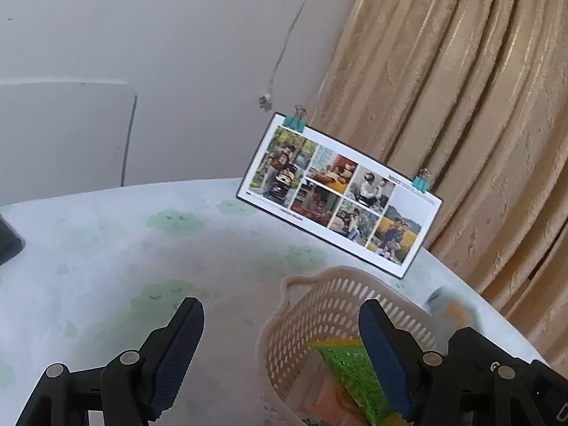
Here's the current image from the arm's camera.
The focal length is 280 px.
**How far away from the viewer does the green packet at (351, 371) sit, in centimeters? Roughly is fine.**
16

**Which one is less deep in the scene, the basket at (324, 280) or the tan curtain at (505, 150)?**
basket

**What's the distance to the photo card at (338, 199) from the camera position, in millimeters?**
398

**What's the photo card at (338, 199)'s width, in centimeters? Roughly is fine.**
14

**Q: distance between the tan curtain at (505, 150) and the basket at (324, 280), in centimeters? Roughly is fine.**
78

